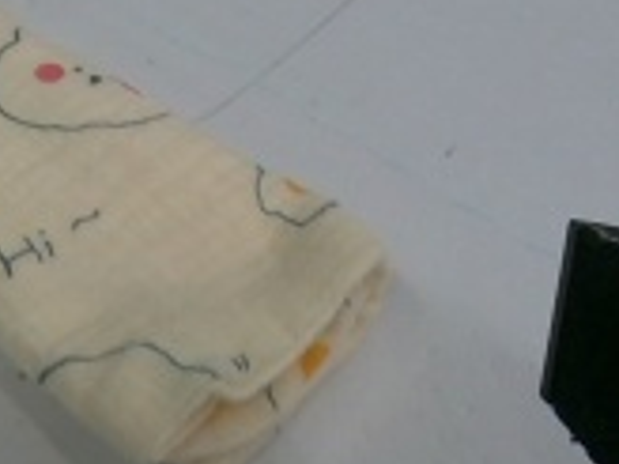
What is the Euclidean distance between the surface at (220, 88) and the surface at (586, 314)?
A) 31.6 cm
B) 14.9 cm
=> B)
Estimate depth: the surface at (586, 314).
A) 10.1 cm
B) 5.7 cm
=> A)
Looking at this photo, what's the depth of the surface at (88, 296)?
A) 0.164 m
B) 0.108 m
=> A)
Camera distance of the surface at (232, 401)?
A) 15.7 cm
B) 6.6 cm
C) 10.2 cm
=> A)
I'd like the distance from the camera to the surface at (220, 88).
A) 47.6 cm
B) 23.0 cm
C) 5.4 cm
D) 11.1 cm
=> B)
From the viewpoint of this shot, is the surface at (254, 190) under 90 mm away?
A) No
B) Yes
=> A)
